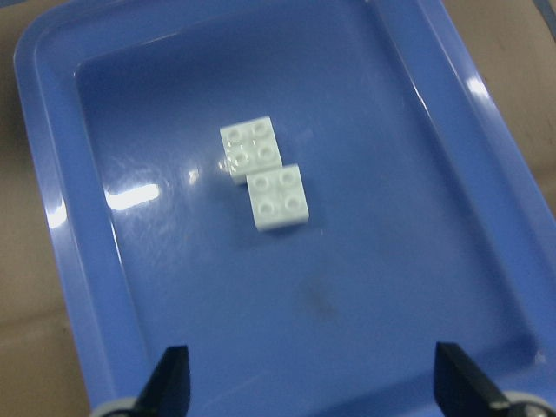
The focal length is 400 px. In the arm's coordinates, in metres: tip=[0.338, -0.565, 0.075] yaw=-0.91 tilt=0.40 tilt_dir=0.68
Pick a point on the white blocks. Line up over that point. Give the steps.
White blocks: pixel (278, 198)
Going straight down, the gripper lands at: (302, 345)
Offset right in the image ≈ -0.012 m
Offset up in the image ≈ 0.081 m
Image right, in the arm's axes = (cos(yaw), sin(yaw)) = (cos(-0.91), sin(-0.91)) = (0.614, -0.790)
Image up, in the arm's axes = (-sin(yaw), cos(yaw)) = (0.790, 0.614)
Move = offset right × image right + offset up × image up = -0.012 × (0.614, -0.790) + 0.081 × (0.790, 0.614) = (0.057, 0.059) m
Target = tip + move = (0.338, -0.565) + (0.057, 0.059) = (0.395, -0.506) m
Length of the move = √(0.057² + 0.059²) = 0.082 m
Lined up before the move (within 0.02 m)? 0.082 ≥ 0.02, so no
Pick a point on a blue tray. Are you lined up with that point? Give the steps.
Blue tray: pixel (392, 277)
Going straight down, the gripper lands at: (302, 345)
Offset right in the image ≈ 0.054 m
Offset up in the image ≈ 0.037 m
Image right, in the arm's axes = (cos(yaw), sin(yaw)) = (cos(-0.91), sin(-0.91)) = (0.614, -0.790)
Image up, in the arm's axes = (-sin(yaw), cos(yaw)) = (0.790, 0.614)
Move = offset right × image right + offset up × image up = 0.054 × (0.614, -0.790) + 0.037 × (0.790, 0.614) = (0.062, -0.020) m
Target = tip + move = (0.338, -0.565) + (0.062, -0.020) = (0.400, -0.585) m
Length of the move = √(0.062² + (-0.020)²) = 0.065 m
Lined up (within 0.02 m)? 0.065 ≥ 0.02, so no
